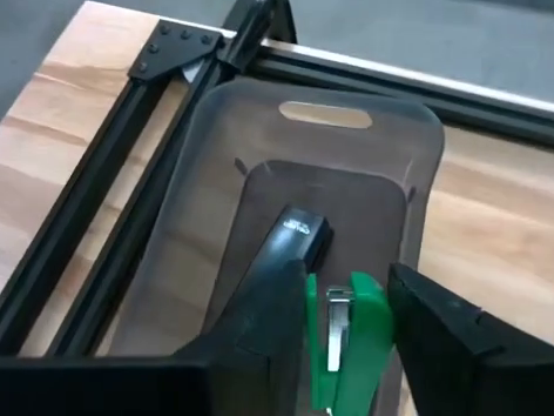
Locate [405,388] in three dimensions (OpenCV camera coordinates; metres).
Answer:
(0.079, 0.111, 0.225)

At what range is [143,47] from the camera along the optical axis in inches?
13.00

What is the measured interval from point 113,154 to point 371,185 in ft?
0.67

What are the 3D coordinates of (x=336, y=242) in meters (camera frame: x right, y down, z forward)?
(0.042, 0.024, 0.263)

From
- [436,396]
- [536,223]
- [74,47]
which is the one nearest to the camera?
[436,396]

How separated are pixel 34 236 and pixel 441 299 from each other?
0.33 m

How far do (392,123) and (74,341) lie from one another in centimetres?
24.5

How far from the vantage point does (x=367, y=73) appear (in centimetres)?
28.8

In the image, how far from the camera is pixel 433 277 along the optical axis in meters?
0.24

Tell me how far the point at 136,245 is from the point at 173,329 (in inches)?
2.56

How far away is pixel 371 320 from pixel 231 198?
0.21m

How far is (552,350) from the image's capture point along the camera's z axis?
0.183ft

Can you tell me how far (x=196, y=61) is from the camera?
31.7 cm

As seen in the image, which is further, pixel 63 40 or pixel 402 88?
pixel 63 40

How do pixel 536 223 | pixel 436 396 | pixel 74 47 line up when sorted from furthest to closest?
1. pixel 74 47
2. pixel 536 223
3. pixel 436 396

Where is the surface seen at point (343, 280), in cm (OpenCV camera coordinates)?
(4.5, 4.9, 25.3)

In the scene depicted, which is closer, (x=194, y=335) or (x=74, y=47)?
(x=194, y=335)

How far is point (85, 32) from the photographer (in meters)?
0.39

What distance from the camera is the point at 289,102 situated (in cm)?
23.4

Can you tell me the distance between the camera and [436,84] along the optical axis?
0.888 feet

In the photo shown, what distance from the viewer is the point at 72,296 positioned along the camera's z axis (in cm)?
29.0

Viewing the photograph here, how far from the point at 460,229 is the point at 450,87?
4.13 inches

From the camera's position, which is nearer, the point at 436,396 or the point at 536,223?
the point at 436,396
